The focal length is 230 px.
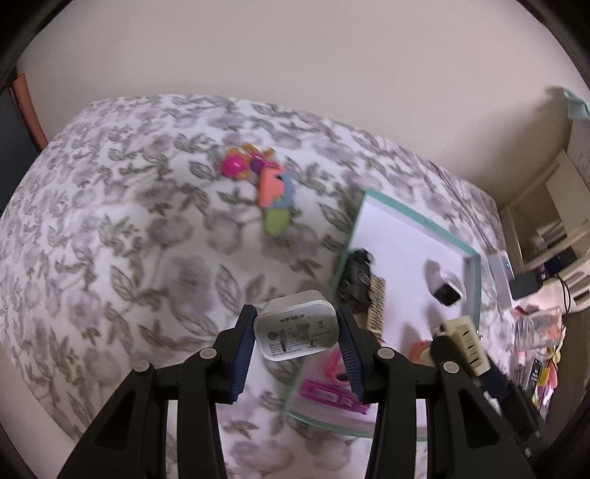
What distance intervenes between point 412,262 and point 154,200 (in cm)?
37.7

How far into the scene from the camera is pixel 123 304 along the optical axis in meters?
0.21

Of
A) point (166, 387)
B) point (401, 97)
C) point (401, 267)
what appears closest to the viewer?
point (166, 387)

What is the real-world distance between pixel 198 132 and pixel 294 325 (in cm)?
38.8

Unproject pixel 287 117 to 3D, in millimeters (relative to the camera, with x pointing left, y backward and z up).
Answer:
(12, -388, 267)

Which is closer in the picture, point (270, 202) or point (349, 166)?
point (270, 202)

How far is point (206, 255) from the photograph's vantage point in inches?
10.00

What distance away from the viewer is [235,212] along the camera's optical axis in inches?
11.16

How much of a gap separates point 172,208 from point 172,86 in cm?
41.1

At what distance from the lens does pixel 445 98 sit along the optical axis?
300 mm

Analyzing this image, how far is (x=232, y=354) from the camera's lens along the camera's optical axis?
0.08 meters

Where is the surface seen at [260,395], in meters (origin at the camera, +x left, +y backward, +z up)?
(0.035, -0.199, -0.147)

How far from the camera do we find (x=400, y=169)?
374 mm

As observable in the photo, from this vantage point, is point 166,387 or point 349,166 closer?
point 166,387

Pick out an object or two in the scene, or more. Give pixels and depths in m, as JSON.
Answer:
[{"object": "charger", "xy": [297, 326], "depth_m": 0.105}, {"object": "toys", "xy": [269, 188], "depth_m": 0.282}]

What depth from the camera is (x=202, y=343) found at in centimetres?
21.3

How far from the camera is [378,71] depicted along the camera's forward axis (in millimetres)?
307

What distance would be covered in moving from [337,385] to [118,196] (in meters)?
0.40
